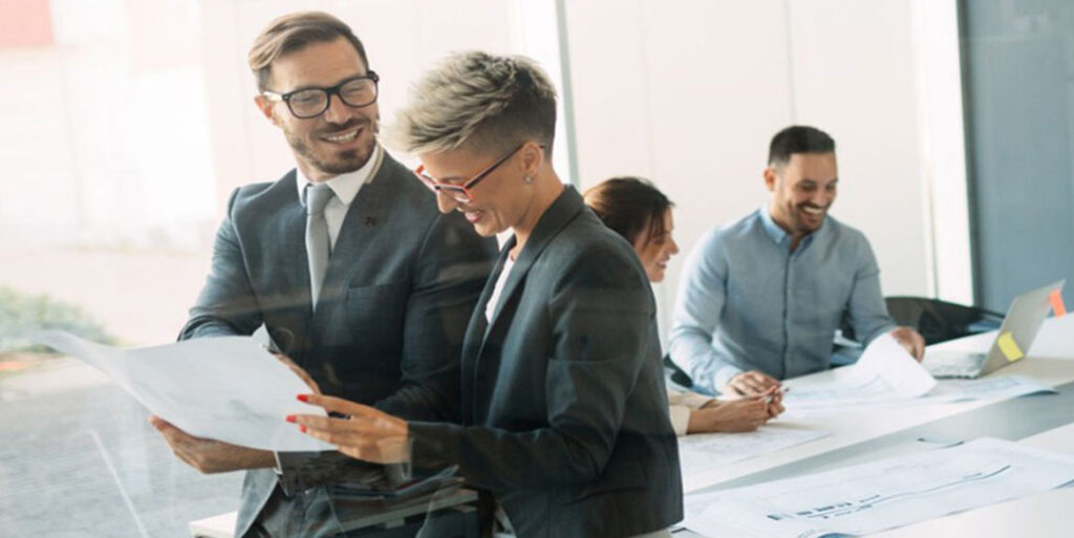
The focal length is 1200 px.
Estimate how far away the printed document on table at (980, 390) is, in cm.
230.5
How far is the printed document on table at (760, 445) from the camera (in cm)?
197.1
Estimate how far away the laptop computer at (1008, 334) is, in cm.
260.9
